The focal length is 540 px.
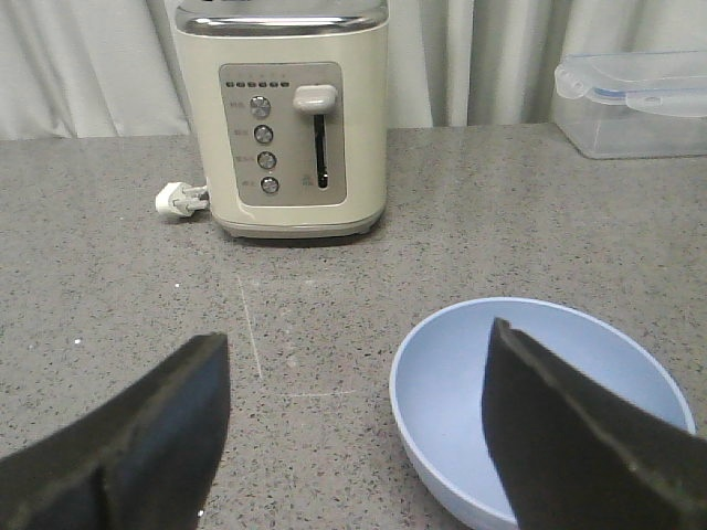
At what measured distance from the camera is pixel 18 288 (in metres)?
0.417

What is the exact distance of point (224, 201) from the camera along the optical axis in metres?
0.427

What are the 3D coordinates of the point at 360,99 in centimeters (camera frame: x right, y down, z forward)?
(0.4, -9.8, 37.9)

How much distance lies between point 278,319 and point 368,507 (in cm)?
14.8

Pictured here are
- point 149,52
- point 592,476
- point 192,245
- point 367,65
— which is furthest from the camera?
point 149,52

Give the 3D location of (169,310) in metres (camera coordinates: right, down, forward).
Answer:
(-0.133, 0.051, 0.392)

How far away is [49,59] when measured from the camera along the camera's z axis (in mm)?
611

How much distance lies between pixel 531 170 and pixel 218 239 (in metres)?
0.321

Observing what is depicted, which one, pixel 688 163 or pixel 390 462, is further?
pixel 688 163

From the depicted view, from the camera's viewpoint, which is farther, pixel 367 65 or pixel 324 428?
pixel 367 65

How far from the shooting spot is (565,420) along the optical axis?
3.26 inches

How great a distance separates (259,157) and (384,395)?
0.192 metres

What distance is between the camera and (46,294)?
0.411 metres

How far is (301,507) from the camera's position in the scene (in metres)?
0.268

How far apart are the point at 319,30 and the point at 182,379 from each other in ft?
1.005

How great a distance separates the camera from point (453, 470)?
278 mm

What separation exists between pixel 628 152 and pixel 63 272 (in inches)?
21.42

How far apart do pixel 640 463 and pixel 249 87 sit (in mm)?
346

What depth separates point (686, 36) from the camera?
630mm

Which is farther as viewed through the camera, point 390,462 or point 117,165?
point 117,165

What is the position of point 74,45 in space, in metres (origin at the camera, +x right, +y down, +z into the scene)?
(-0.308, -0.214, 0.602)

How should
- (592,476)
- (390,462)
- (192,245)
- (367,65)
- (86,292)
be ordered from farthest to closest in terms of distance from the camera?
(192,245) → (86,292) → (367,65) → (390,462) → (592,476)

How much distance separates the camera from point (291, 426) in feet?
1.007
